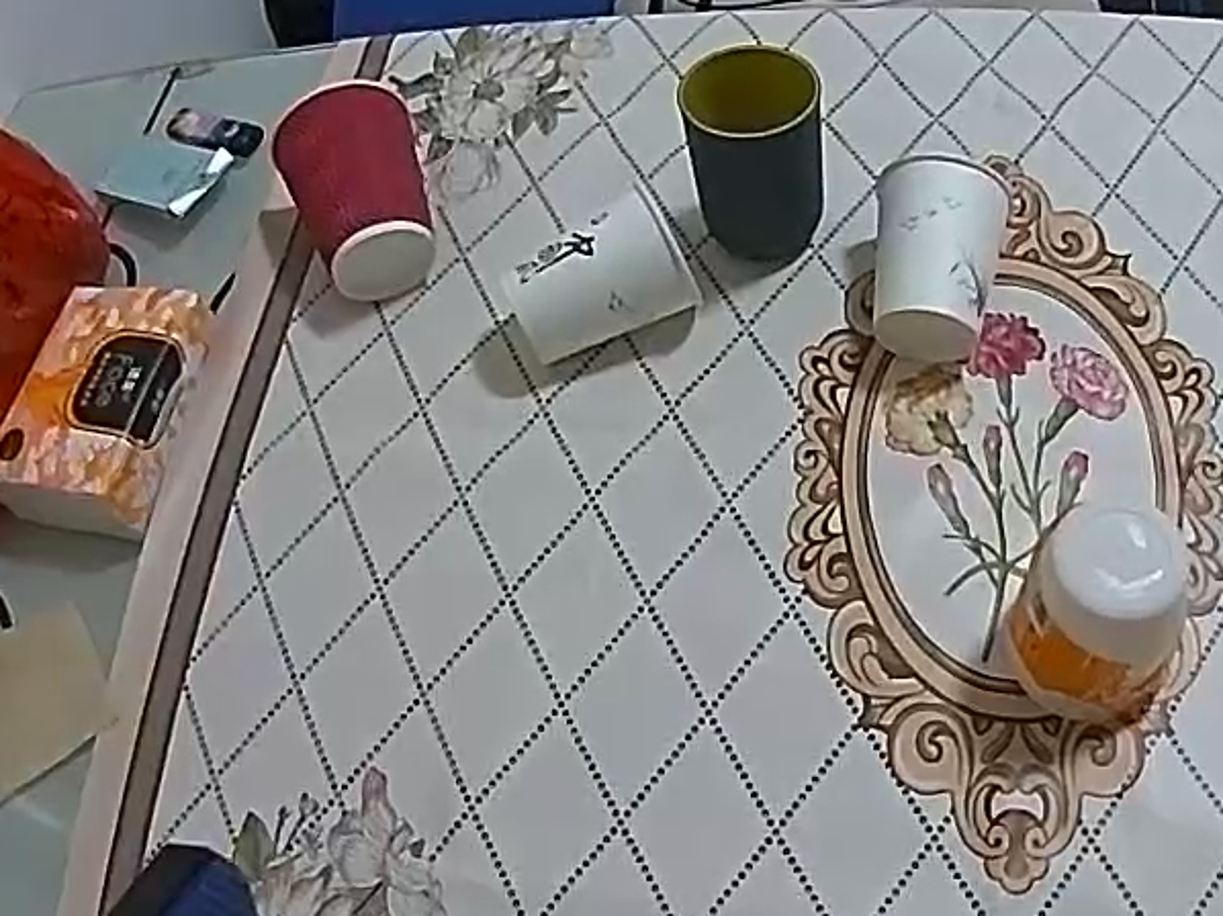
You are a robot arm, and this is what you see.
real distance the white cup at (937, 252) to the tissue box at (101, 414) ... 17.2 inches.
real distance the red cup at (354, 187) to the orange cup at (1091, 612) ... 17.3 inches.
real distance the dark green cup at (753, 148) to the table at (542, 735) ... 11.5 inches.
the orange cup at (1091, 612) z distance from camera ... 18.3 inches.
